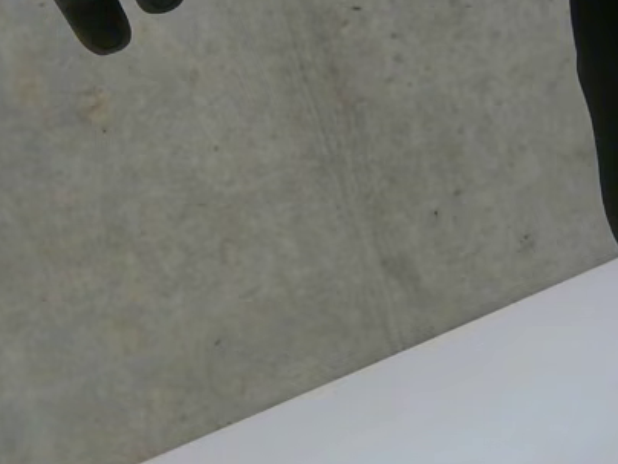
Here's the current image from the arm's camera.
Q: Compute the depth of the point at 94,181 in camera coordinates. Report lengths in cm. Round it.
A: The camera sees the point at 94,181 at a depth of 68 centimetres.
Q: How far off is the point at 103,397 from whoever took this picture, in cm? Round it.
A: The point at 103,397 appears at a camera distance of 71 centimetres.
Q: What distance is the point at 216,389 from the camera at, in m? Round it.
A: Measured from the camera, the point at 216,389 is 0.74 metres away.
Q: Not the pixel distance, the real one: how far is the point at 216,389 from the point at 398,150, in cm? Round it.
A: In the real scene, the point at 216,389 and the point at 398,150 are separated by 36 centimetres, point to point.
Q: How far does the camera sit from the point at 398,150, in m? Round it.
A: The range from the camera to the point at 398,150 is 0.74 metres.
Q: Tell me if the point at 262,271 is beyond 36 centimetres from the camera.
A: Yes
